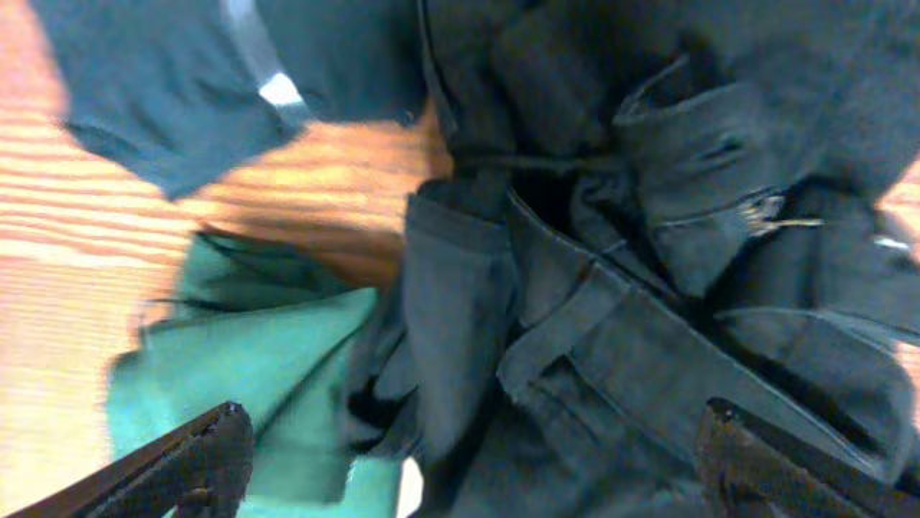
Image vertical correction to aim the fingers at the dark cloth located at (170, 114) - up
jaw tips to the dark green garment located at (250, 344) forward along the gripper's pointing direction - 8 cm
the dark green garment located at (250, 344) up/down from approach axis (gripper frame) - down by 4 cm
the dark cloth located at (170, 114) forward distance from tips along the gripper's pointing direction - 13 cm
